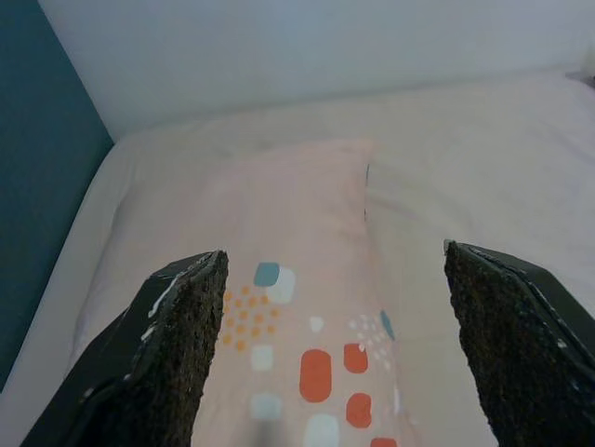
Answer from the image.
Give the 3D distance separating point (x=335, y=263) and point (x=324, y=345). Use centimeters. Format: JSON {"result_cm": 9.0}
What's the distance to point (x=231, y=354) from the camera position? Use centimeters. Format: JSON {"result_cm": 29.0}
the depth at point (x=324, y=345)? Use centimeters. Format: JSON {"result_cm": 29.2}
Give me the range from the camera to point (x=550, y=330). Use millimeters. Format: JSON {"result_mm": 64}
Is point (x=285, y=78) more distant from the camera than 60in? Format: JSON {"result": false}
